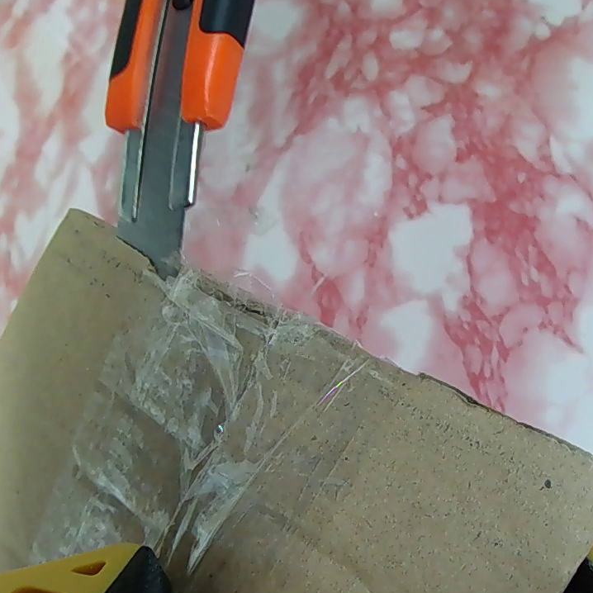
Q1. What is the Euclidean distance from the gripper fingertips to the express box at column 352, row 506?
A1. 0.5 in

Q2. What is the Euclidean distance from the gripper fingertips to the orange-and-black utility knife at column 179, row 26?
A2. 4.6 in

